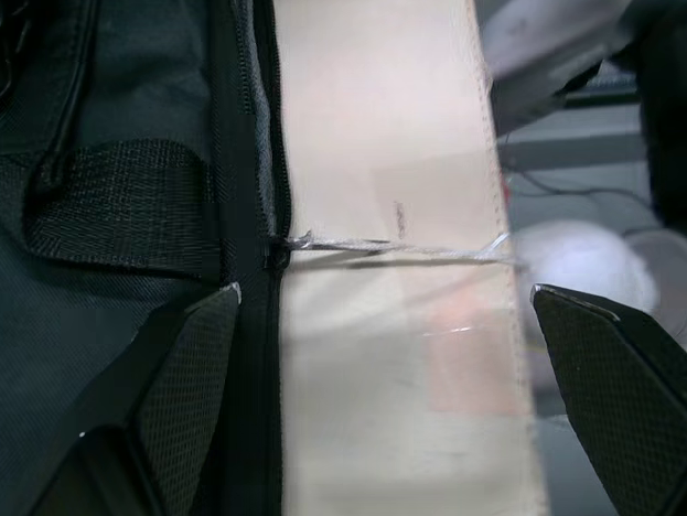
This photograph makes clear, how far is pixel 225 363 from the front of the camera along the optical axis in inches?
3.52

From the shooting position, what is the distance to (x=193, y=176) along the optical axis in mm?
113

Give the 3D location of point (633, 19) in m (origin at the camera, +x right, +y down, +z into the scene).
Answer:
(0.201, -0.165, 0.295)

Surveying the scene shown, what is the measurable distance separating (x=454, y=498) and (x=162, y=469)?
0.235 feet

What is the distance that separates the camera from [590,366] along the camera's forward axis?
79 mm

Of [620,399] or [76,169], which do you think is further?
[76,169]

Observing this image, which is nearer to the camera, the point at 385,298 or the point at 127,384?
the point at 127,384

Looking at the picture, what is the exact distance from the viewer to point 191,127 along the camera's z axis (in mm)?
120

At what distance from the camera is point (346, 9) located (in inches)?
5.96

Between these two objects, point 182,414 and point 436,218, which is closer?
point 182,414

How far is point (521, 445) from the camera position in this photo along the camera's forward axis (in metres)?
0.10

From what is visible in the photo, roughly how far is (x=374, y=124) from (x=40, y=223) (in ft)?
0.31

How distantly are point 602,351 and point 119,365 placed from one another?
0.261 feet

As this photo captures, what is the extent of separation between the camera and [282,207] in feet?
0.41

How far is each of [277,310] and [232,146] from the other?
1.90 inches

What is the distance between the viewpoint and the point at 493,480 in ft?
0.34

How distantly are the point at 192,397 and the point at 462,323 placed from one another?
2.82 inches

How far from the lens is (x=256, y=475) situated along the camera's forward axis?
0.10 metres

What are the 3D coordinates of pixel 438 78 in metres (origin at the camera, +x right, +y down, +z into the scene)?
(0.031, -0.058, 0.139)

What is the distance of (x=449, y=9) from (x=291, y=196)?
8.6 centimetres

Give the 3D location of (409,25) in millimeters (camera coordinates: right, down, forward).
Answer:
(22, -79, 146)
